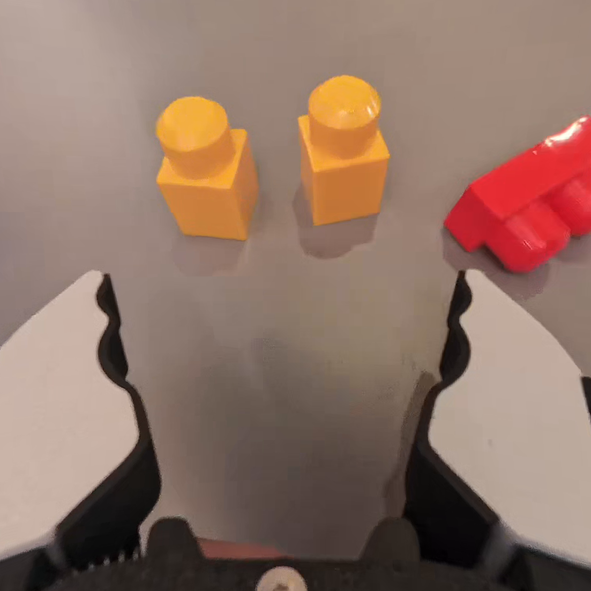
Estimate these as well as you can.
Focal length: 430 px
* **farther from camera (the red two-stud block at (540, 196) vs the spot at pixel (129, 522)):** the red two-stud block at (540, 196)
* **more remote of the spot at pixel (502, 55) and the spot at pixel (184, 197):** the spot at pixel (502, 55)
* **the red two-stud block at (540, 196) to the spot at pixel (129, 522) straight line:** 0.171m
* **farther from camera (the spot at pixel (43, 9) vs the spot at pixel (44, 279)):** the spot at pixel (43, 9)
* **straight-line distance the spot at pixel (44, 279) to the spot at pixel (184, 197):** 0.081m
